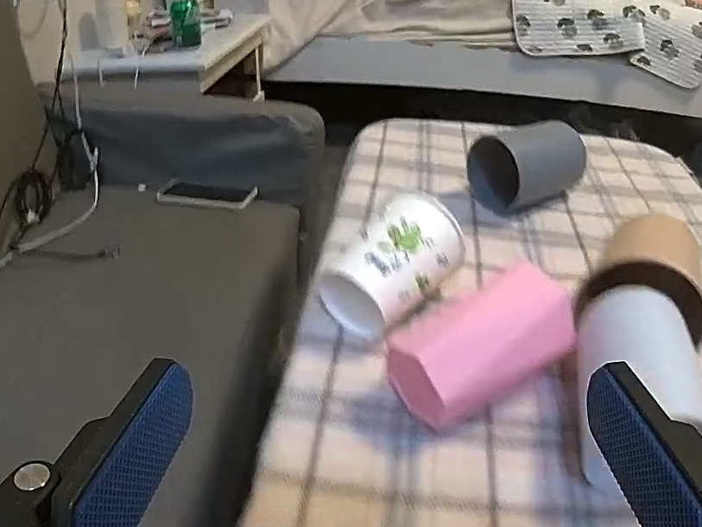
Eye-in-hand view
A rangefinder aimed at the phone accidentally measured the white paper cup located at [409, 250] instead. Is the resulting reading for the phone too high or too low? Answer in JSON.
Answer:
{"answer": "too low"}
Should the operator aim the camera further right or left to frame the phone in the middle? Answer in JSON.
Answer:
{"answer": "left"}
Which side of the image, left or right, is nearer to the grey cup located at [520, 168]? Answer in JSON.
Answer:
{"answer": "right"}
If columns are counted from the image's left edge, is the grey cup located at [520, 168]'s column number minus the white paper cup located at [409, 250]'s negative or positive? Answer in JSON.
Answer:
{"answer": "positive"}
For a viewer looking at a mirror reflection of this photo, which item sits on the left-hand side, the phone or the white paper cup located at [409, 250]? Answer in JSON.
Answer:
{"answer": "the white paper cup"}
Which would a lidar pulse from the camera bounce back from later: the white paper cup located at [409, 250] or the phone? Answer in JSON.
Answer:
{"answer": "the phone"}
